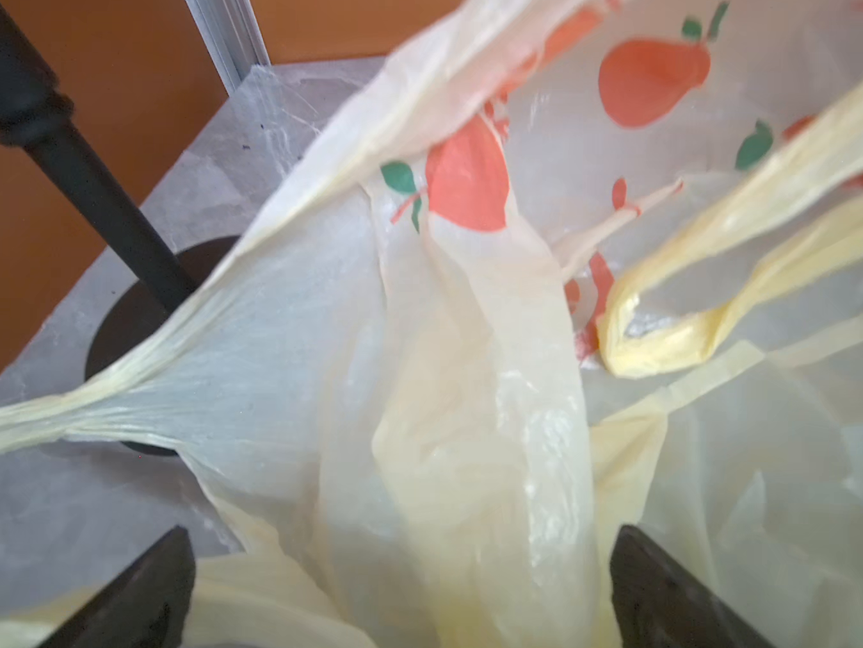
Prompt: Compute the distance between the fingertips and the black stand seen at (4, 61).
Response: 157 millimetres

